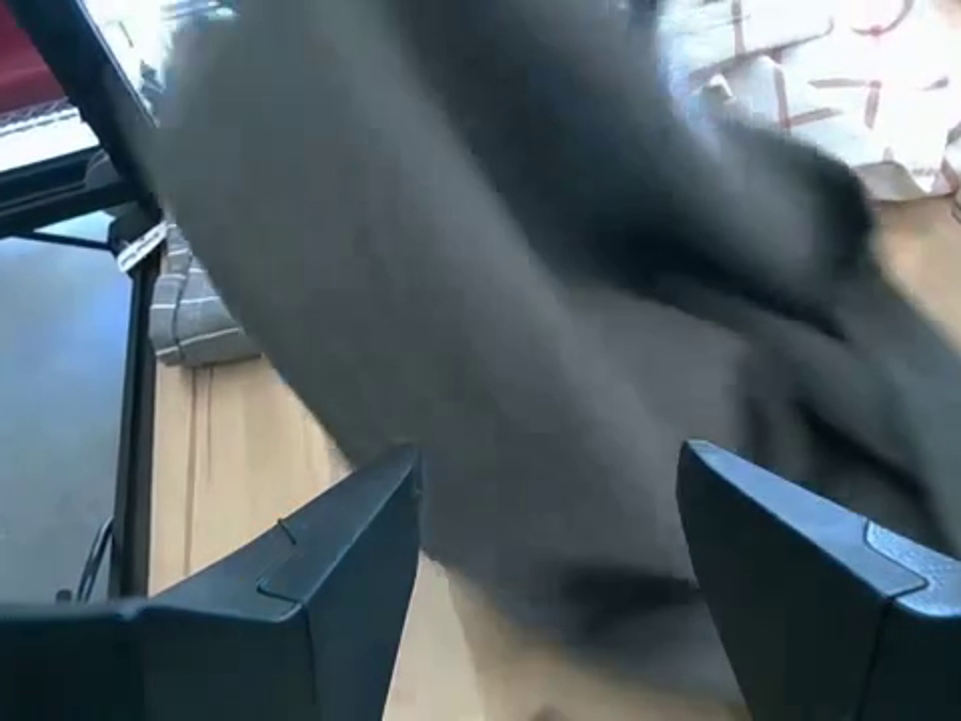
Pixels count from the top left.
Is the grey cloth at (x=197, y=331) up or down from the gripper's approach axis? down
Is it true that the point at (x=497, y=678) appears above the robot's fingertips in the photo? no
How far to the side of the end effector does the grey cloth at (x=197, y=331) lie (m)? left by 0.185 m
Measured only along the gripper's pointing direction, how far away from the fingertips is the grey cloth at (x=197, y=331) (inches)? around 10.3 in
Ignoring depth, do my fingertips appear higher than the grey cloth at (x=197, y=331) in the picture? no
